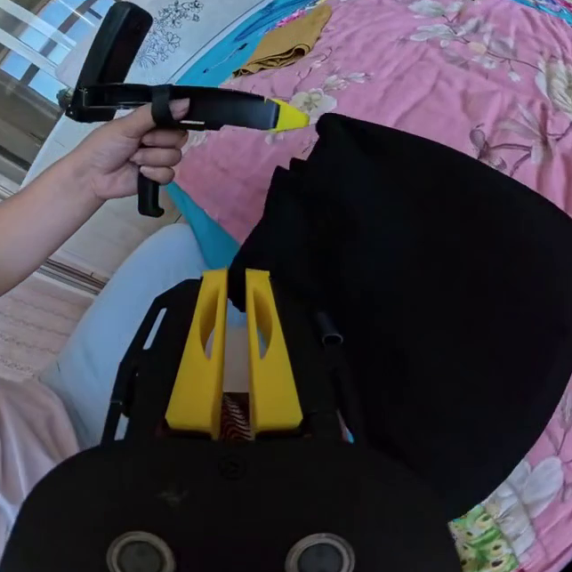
what depth is the surface at (84, 269) at
=> 129.2 centimeters
How far apart, point to point, are the surface at (64, 151) and the surface at (207, 207)?
=> 118.7 centimeters
Tell me the distance from the camera to the surface at (161, 281).
=> 36.1 centimeters
Need depth of the surface at (64, 151) from the camera.
=> 81.6 centimeters
Report the depth value at the surface at (366, 91).
=> 28.4 centimeters
Estimate, in the real 3D scene, the distance from the surface at (84, 269) to the surface at (366, 91).
=> 177.8 centimeters
